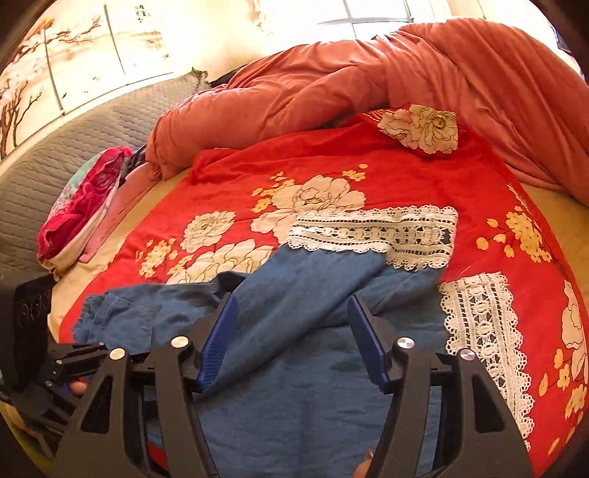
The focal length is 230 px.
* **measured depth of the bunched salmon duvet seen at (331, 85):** 40.7 cm.
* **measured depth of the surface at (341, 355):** 15.2 cm.
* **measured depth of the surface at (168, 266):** 33.6 cm.
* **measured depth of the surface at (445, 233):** 16.9 cm.
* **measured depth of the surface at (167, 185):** 75.3 cm.
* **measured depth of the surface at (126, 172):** 94.0 cm.
